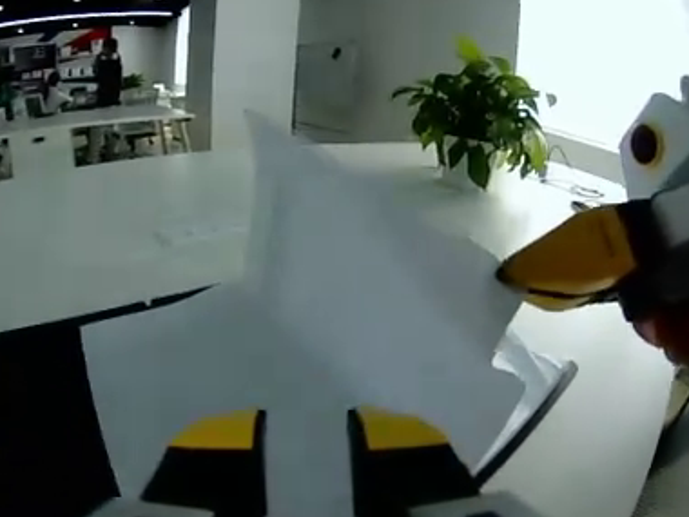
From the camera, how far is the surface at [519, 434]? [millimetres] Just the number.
251
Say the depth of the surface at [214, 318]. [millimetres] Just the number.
338
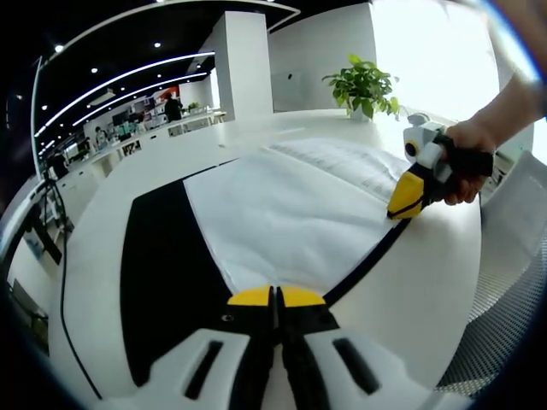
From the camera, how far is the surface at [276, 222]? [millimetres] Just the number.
181
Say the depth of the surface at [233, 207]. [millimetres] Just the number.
212
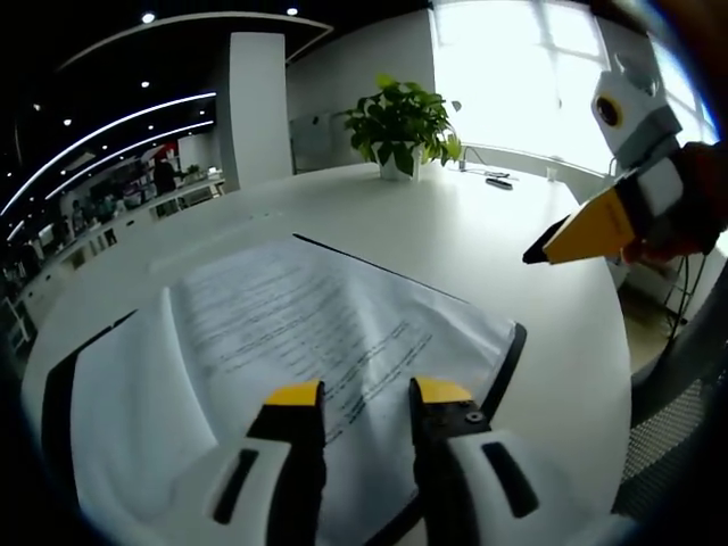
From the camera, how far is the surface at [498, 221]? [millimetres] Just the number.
374
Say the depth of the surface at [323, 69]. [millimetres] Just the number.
2469
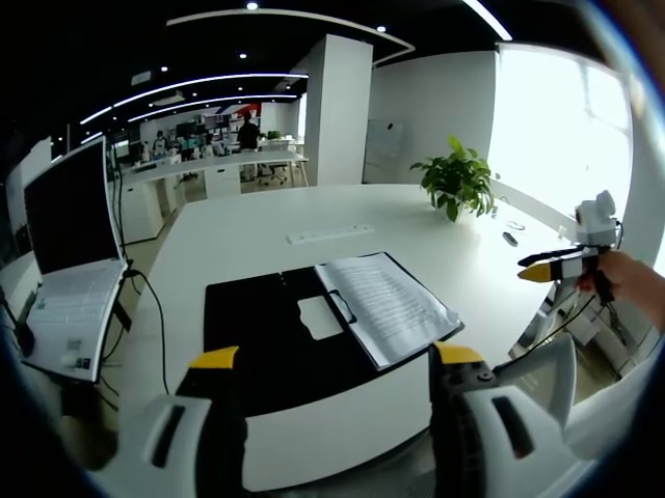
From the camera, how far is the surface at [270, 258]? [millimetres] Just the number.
570
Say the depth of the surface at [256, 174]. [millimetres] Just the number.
4221
